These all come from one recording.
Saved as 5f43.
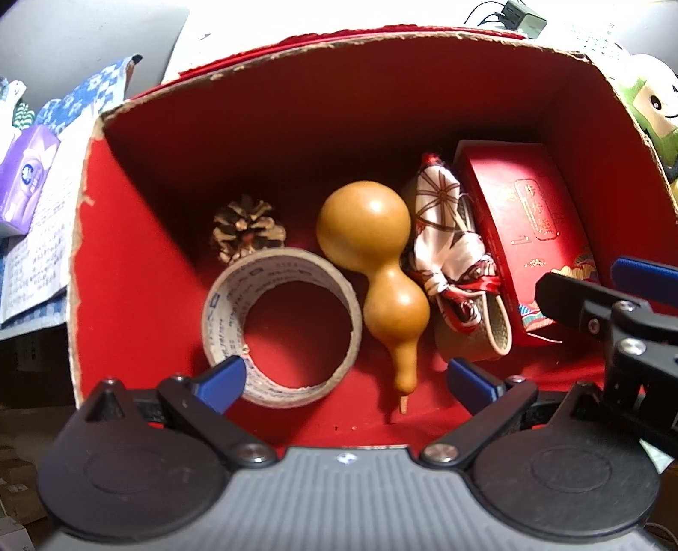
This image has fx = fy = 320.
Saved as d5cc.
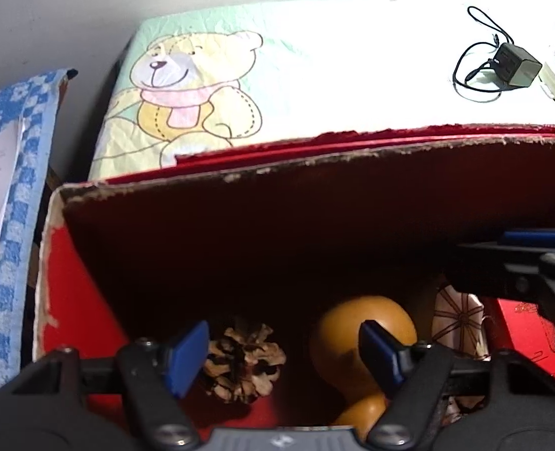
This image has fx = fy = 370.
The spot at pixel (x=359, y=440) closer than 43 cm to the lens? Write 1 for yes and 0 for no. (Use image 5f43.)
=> 1
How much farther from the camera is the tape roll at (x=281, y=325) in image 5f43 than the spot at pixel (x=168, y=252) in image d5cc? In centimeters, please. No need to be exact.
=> 4
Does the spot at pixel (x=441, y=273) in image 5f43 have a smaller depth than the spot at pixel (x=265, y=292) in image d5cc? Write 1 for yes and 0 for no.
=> 1
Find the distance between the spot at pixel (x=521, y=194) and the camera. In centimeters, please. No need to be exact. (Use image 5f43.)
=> 19
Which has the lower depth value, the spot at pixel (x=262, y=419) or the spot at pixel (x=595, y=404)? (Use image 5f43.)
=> spot at pixel (x=595, y=404)
